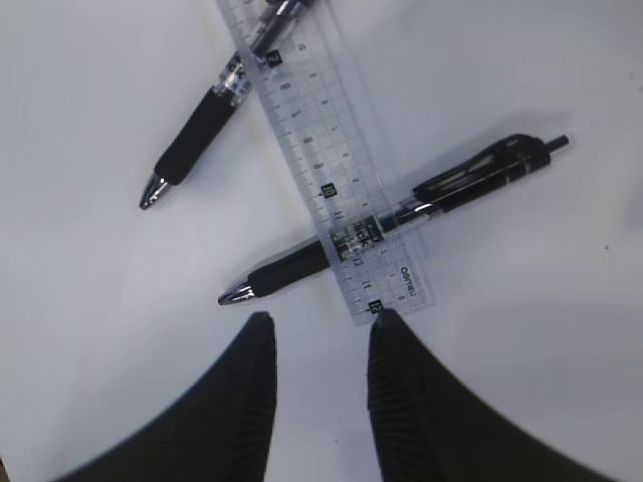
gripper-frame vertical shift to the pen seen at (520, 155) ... up 2.0 cm
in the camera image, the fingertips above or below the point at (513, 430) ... above
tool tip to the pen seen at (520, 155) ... 10.8 cm
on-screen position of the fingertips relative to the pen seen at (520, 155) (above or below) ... below
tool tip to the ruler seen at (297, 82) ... 9.6 cm
